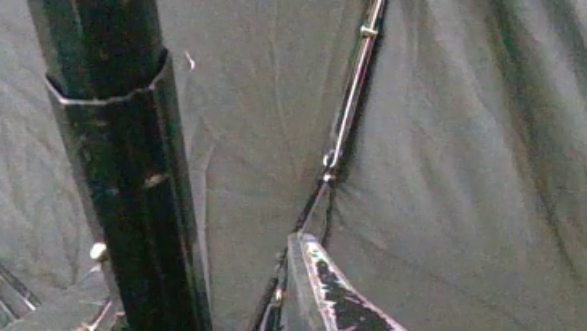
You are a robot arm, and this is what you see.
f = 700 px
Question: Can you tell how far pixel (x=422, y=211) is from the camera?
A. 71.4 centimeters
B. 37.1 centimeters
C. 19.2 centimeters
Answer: B. 37.1 centimeters

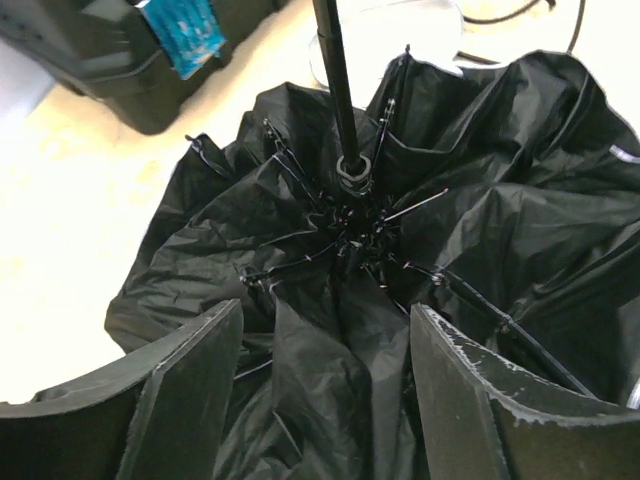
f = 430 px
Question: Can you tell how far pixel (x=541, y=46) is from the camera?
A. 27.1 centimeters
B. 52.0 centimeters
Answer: B. 52.0 centimeters

